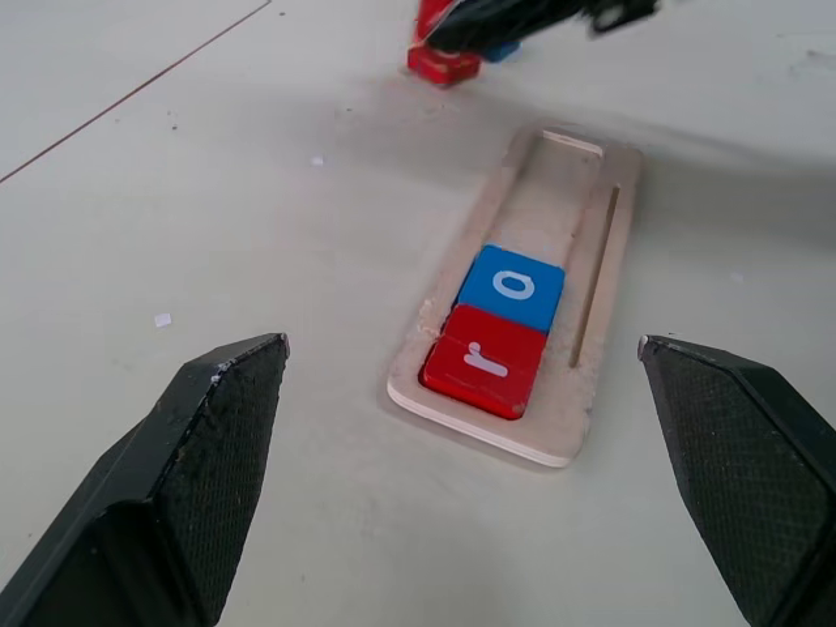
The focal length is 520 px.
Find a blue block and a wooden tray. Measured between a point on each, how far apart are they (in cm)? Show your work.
Blue block: pixel (517, 288), depth ≈ 17.5 cm
Wooden tray: pixel (555, 205), depth ≈ 21.6 cm
Gap across the image ≈ 4.4 cm
Depth gap = 21.6 - 17.5 = 4.1 cm
Distance = sqrt(gap across the image^2 + depth gap^2) = sqrt(4.4^2 + 4.1^2) = 6.0 cm
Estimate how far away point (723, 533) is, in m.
0.07
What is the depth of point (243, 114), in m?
0.24
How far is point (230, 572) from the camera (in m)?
0.07
